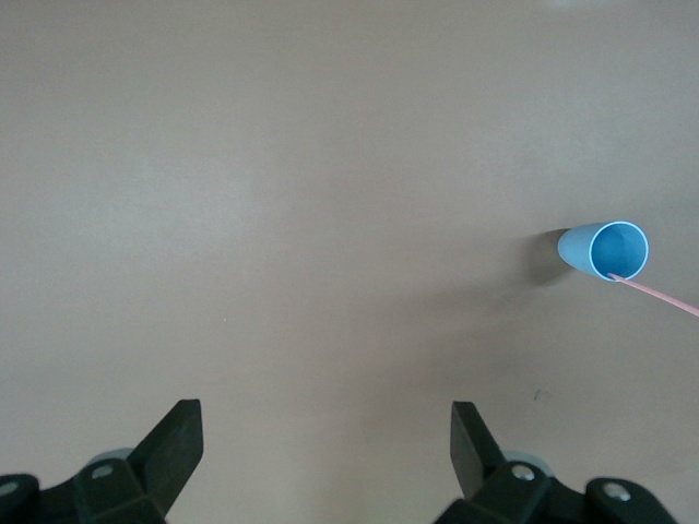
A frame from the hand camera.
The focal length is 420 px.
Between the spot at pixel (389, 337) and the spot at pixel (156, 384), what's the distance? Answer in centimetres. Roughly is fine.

Approximately 36 cm.

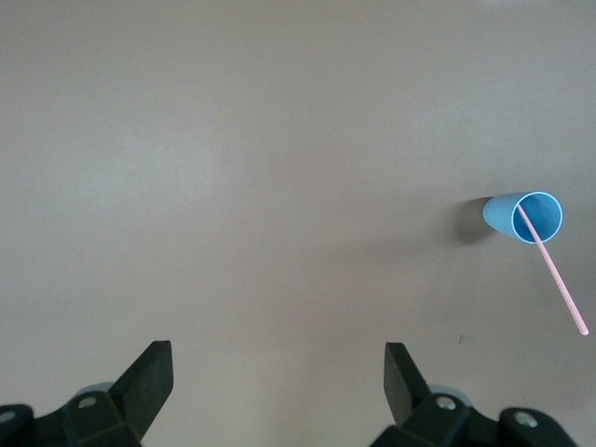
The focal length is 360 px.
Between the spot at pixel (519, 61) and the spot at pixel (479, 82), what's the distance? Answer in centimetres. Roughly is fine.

Approximately 7 cm.

